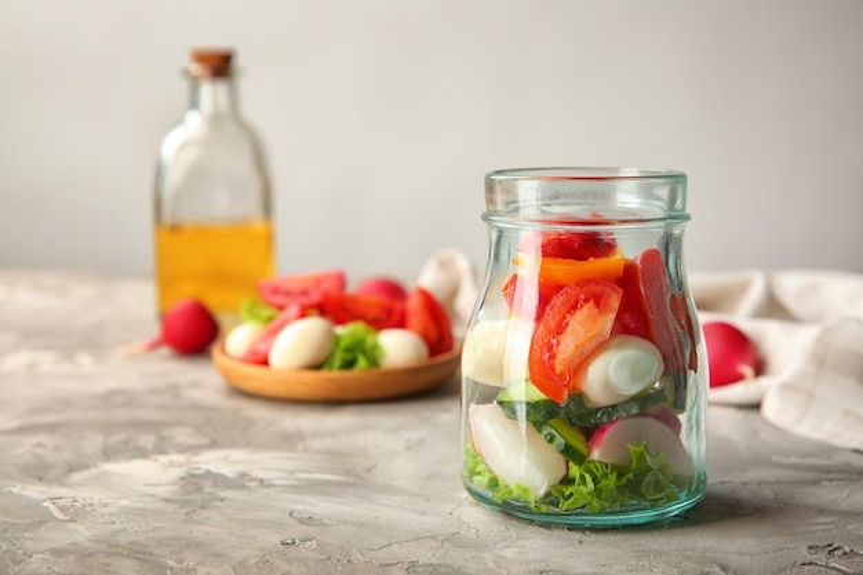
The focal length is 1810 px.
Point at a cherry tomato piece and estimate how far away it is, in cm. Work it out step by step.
Position in the image: (571, 334)
Endpoints: (539, 389), (603, 280)
Apparent size = √((603 − 539)² + (389 − 280)²) = 126 px
True size ≈ 4.4 cm
Distance = focal length × true size / apparent size = 1810 × 4.4 / 126 = 63.2 cm
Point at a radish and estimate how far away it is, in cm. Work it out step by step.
Position in the image: (637, 433)
Endpoints: (592, 436), (685, 450)
Apparent size = √((685 − 592)² + (450 − 436)²) = 94 px
True size ≈ 3.3 cm
Distance = focal length × true size / apparent size = 1810 × 3.3 / 94 = 63.5 cm
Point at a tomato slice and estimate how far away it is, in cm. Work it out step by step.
Position in the image: (651, 308)
Endpoints: (636, 257), (670, 372)
Apparent size = √((670 − 636)² + (372 − 257)²) = 120 px
True size ≈ 4.3 cm
Distance = focal length × true size / apparent size = 1810 × 4.3 / 120 = 64.9 cm
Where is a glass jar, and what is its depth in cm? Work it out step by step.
Position in the image: (583, 350)
Endpoints: (583, 168), (586, 524)
Apparent size = √((586 − 583)² + (524 − 168)²) = 356 px
True size ≈ 12.6 cm
Distance = focal length × true size / apparent size = 1810 × 12.6 / 356 = 64.1 cm
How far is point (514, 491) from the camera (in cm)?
64.1
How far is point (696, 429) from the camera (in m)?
0.657
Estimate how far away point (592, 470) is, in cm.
62.5
